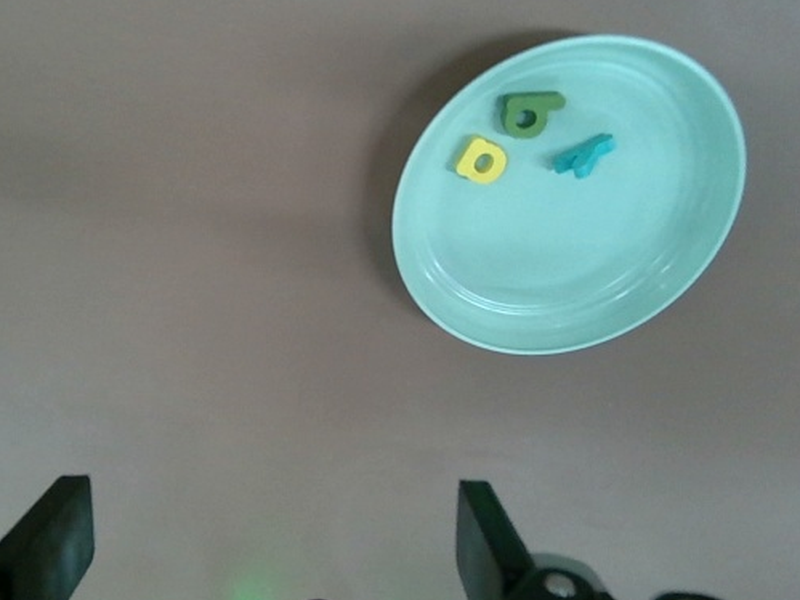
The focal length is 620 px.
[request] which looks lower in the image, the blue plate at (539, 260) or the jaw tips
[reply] the jaw tips
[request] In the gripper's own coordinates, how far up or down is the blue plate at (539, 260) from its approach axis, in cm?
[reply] 3.7 up
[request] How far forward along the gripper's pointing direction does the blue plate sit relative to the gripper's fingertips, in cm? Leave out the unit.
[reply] 23.2
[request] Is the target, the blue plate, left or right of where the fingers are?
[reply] right
